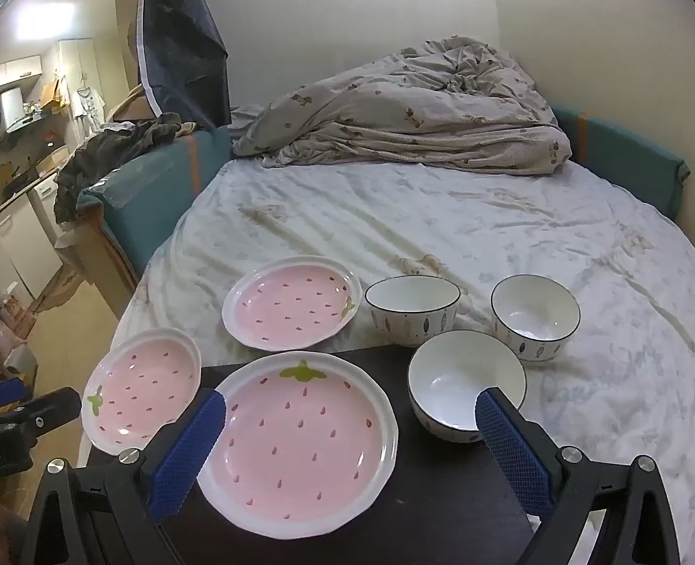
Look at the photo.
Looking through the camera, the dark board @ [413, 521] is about 19.2 cm away.
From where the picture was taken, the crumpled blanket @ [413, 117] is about 86.5 cm away.
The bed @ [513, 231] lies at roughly 51.0 cm from the camera.
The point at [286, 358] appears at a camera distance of 31.6 cm.
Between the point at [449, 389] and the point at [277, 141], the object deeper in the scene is the point at [277, 141].
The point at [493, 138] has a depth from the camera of 77.3 cm.
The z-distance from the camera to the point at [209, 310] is 43.8 cm.
